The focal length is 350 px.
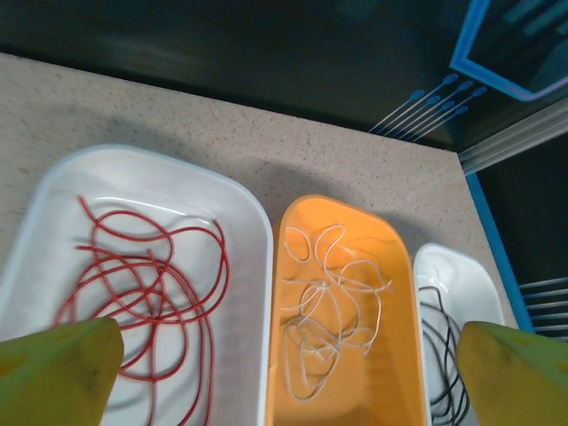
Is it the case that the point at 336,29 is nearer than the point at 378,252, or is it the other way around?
the point at 336,29

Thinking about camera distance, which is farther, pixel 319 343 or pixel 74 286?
pixel 319 343

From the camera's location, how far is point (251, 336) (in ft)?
0.851

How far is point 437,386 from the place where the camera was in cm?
40.8

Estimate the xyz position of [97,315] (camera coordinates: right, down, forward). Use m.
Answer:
(-0.137, 0.076, 0.252)

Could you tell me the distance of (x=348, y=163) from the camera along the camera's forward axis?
470 millimetres

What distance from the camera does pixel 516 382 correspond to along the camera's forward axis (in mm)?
71

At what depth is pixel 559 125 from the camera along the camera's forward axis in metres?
0.563

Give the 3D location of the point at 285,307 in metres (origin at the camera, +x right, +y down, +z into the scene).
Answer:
(0.001, 0.092, 0.335)

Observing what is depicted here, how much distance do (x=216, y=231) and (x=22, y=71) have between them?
0.683 feet

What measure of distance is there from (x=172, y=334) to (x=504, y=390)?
24.9 cm

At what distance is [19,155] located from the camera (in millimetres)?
262

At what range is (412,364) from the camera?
324 mm

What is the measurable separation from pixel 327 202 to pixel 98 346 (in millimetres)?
266

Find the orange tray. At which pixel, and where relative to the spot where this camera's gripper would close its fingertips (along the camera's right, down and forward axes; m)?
(396, 381), offset (0.107, 0.129, 0.238)

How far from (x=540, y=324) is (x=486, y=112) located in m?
0.376

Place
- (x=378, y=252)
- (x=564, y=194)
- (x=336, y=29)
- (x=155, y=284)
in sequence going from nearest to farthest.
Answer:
1. (x=155, y=284)
2. (x=336, y=29)
3. (x=378, y=252)
4. (x=564, y=194)

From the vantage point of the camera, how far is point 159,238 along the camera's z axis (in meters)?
0.290
